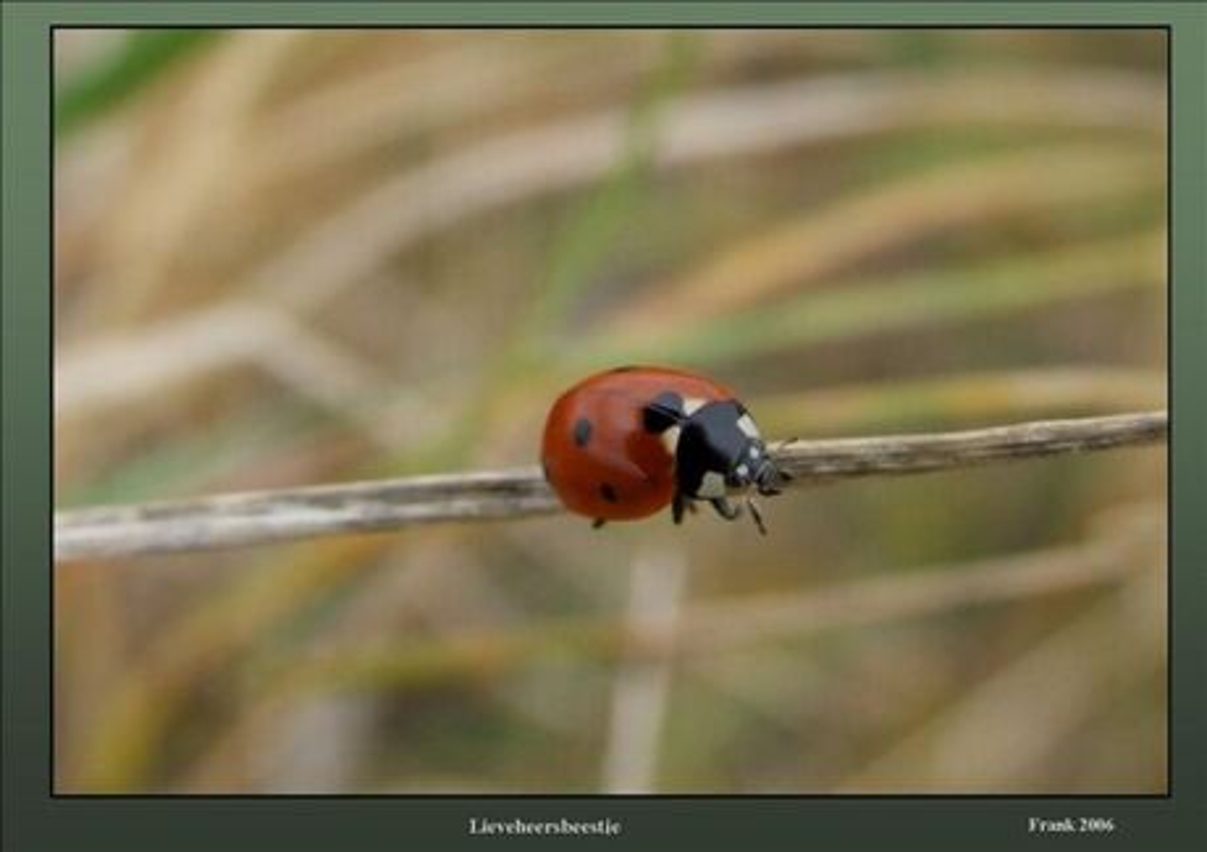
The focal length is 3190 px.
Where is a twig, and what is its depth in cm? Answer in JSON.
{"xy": [536, 491], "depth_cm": 9.1}
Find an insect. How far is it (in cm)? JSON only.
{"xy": [654, 446], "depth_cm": 9.6}
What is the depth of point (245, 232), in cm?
11.3
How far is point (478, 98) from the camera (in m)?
0.115
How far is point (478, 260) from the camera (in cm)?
11.8
